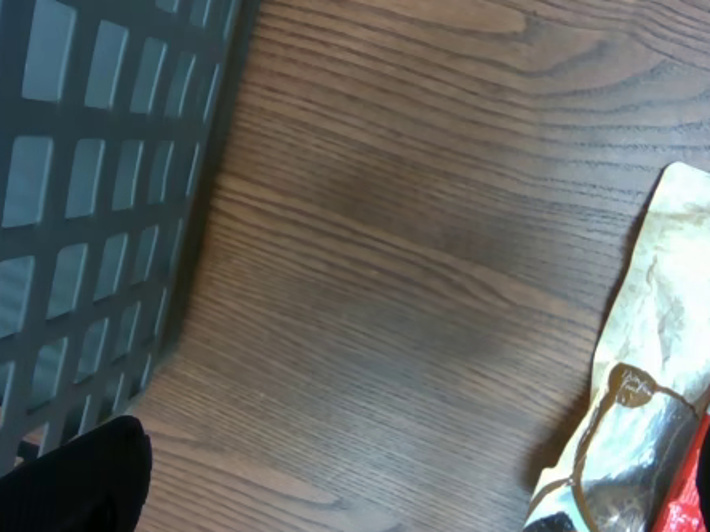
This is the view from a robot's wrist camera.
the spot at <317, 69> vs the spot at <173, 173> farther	spot at <317, 69>
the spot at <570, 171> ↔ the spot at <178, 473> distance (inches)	11.7
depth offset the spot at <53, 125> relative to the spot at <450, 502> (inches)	-5.6
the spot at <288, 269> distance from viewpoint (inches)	11.7
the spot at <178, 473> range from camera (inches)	13.5
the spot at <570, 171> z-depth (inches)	9.6
